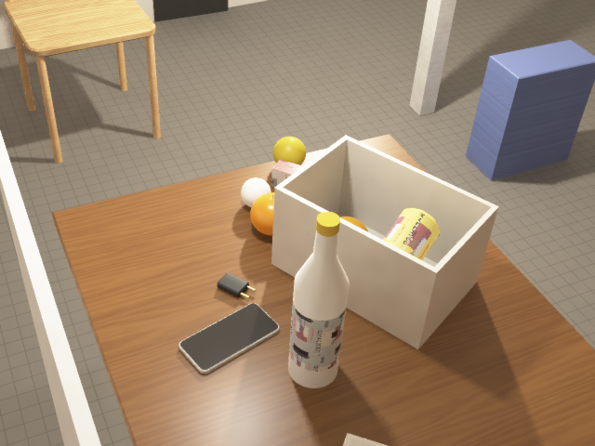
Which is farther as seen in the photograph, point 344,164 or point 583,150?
point 583,150

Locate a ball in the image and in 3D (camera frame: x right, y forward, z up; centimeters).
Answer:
(254, 190), at (-8.0, 143.4, 5.9)

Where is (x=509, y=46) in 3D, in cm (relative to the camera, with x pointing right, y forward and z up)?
(101.5, 370.9, 84.2)

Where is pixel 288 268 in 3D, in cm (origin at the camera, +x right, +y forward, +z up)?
(-1.5, 133.6, -7.9)

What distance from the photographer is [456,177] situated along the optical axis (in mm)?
2896

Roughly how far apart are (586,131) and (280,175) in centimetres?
209.5

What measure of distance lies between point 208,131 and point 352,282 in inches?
74.57

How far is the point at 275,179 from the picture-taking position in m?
1.51

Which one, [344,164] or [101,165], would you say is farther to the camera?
[101,165]

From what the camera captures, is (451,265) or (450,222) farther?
(450,222)

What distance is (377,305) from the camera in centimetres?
123.7

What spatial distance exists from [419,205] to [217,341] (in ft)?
1.37

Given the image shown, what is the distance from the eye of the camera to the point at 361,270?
4.003 feet

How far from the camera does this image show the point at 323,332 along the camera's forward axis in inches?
42.50

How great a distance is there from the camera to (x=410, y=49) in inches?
143.06

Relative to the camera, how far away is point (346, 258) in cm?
122.8

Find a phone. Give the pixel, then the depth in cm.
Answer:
(228, 337), 121.6 cm

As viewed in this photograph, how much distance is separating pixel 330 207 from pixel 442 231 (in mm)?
217

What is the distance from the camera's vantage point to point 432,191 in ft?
4.27
